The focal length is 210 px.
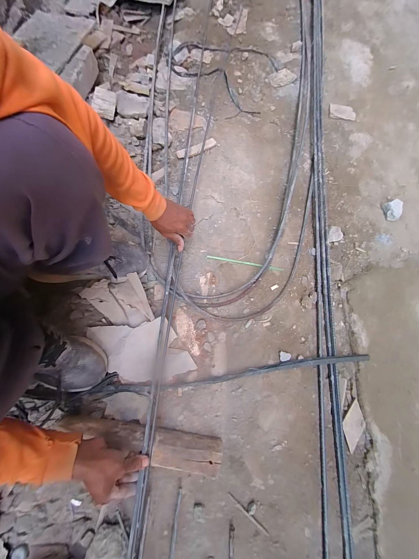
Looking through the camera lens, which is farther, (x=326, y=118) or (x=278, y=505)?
(x=326, y=118)

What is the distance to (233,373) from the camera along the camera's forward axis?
539 millimetres

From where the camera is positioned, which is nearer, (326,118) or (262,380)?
(262,380)

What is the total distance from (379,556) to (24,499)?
31.13 inches

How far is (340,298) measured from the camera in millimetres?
627

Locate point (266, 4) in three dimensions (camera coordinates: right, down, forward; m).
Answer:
(0.288, -1.389, 1.063)

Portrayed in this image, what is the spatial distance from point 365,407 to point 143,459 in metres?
0.55

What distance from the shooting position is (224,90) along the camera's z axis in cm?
85.5

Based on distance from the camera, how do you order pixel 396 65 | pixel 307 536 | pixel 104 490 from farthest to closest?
pixel 396 65
pixel 307 536
pixel 104 490

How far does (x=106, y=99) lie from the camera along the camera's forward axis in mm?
738

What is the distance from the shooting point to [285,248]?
659 mm

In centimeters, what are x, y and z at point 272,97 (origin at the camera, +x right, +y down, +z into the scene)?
(26.0, -74.7, 86.4)

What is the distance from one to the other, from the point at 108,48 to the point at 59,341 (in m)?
1.22

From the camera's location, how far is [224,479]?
1.579 feet

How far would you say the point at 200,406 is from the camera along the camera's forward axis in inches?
20.45

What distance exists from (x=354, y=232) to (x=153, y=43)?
1.20 m

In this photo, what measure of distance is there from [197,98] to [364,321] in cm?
99.6

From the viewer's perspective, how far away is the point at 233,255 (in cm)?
63.5

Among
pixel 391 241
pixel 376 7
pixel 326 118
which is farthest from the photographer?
pixel 376 7

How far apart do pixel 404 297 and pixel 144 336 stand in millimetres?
753

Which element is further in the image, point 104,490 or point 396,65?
point 396,65

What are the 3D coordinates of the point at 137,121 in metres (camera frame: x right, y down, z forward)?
(-0.251, -0.553, 0.737)

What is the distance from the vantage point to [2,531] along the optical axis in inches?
16.82
